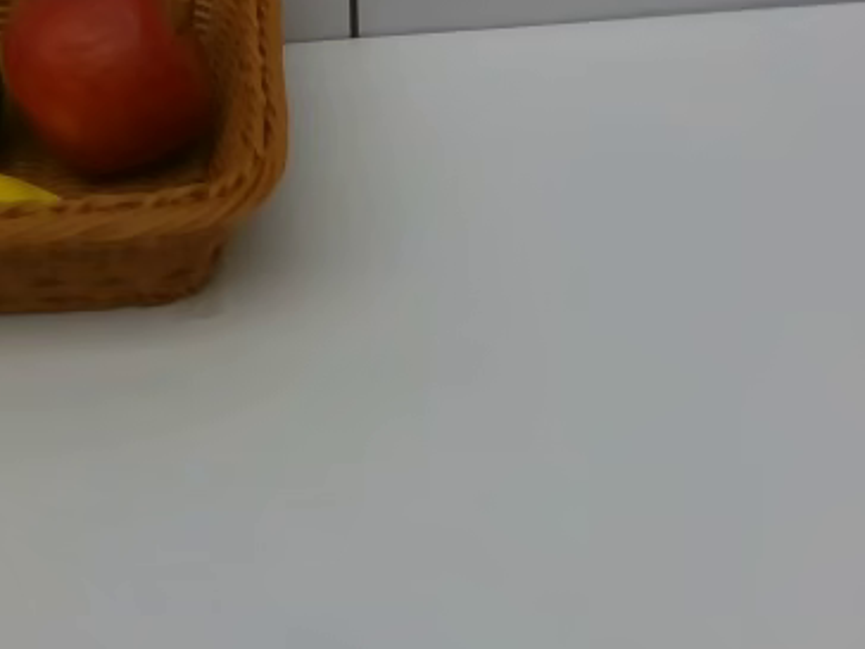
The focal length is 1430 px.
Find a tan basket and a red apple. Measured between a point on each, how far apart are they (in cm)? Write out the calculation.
Tan basket: at (139, 241), depth ≈ 48.7 cm
Red apple: at (108, 82), depth ≈ 53.3 cm
Offset in the image plane ≈ 6.7 cm
Depth offset = 53.3 - 48.7 = 4.6 cm
Total distance = √(offset in the image plane² + depth offset²) = √(6.7² + 4.6²) = 8.1 cm
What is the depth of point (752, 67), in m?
0.63
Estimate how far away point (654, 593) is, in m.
0.44
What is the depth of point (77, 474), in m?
0.49
